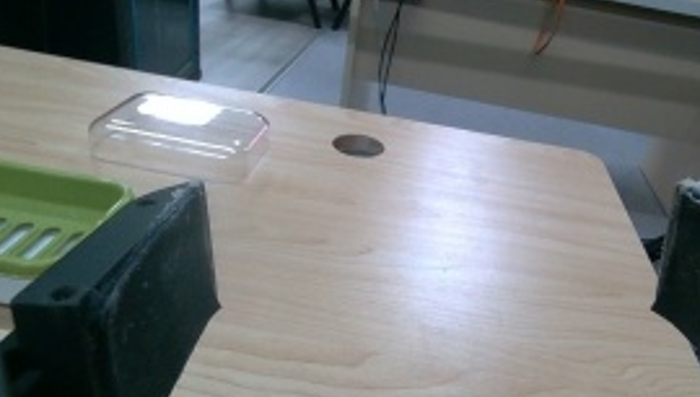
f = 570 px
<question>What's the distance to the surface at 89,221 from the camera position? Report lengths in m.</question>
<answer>0.369 m, roughly.</answer>
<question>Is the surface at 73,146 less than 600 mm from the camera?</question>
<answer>yes</answer>
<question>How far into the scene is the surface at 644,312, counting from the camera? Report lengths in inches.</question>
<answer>Maybe 14.0 in.</answer>
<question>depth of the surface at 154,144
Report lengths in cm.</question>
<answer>Roughly 46.1 cm from the viewpoint.</answer>
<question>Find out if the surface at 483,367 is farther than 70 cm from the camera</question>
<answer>no</answer>
